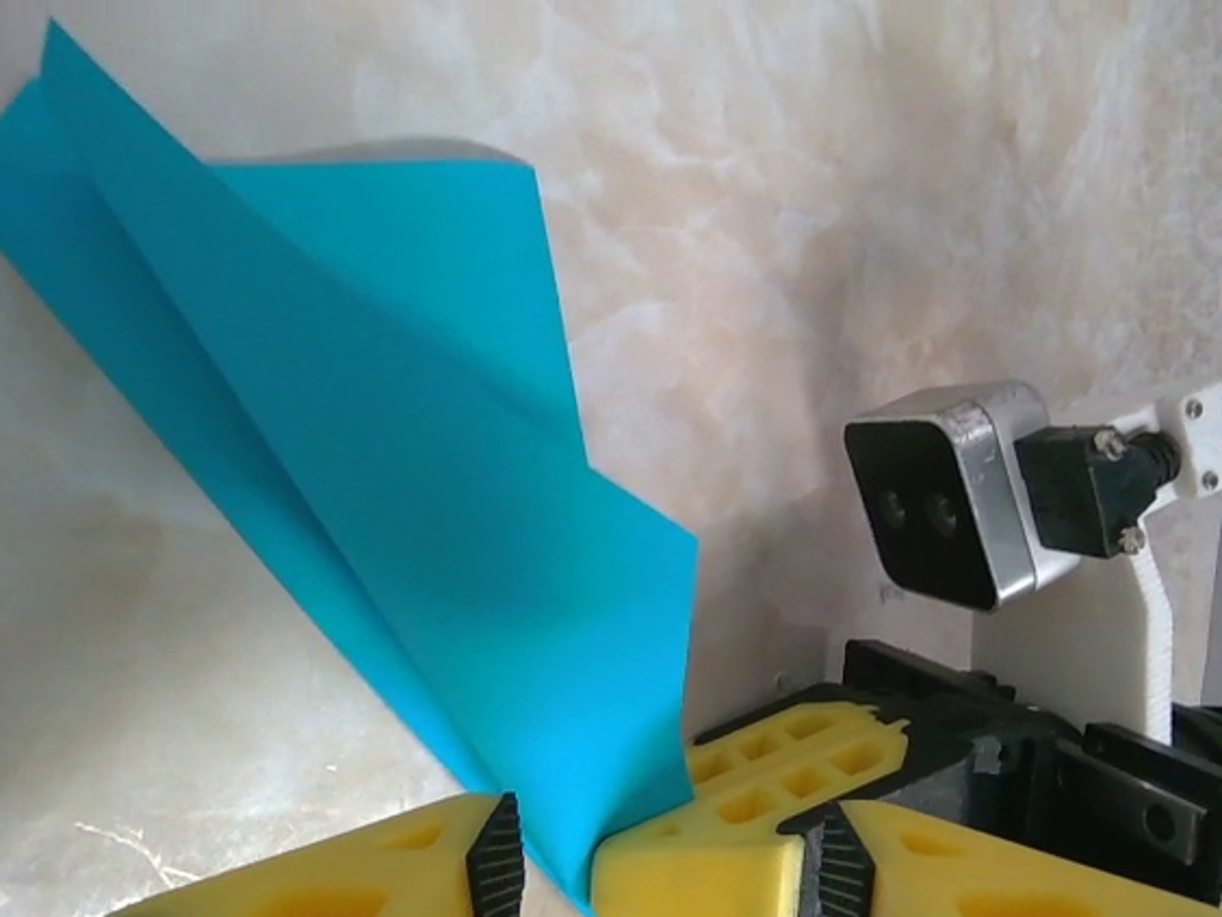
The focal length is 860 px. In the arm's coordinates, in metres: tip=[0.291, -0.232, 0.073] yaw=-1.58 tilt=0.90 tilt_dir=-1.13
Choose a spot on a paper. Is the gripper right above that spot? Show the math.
Paper: pixel (336, 337)
Spot straight below the gripper: (393, 719)
Gap right in the picture ≈ -0.012 m
Gap up in the picture ≈ 0.057 m
Picture right, in the arm's axes = (cos(yaw), sin(yaw)) = (cos(-1.58), sin(-1.58)) = (-0.009, -1.000)
Picture up, in the arm's axes = (-sin(yaw), cos(yaw)) = (1.000, -0.009)
Move = gap right · picture right + gap up · picture up = -0.012 · (-0.009, -1.000) + 0.057 · (1.000, -0.009) = (0.057, 0.011) m
Target = tip + move = (0.291, -0.232) + (0.057, 0.011) = (0.348, -0.221) m
Length of the move = √(0.057² + 0.011²) = 0.058 m
Lined up (within 0.02 m)? 0.058 ≥ 0.02, so no
